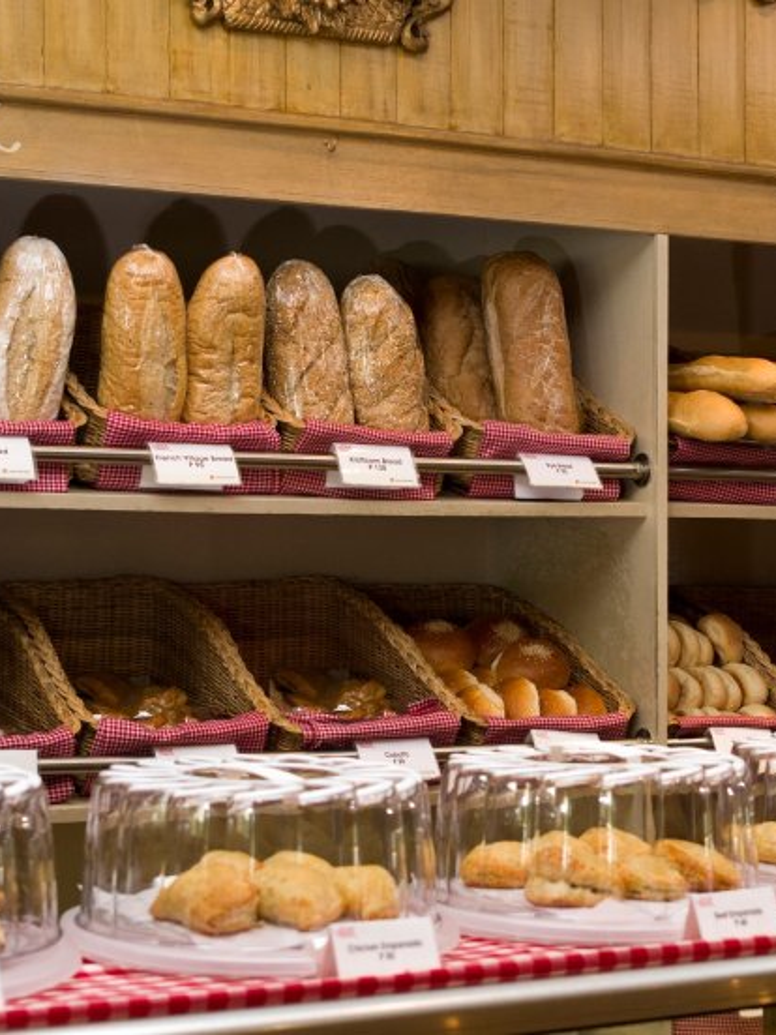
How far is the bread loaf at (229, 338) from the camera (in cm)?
274.4
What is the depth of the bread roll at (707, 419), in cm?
302.7
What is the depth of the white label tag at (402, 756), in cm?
273.4
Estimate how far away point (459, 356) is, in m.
3.119
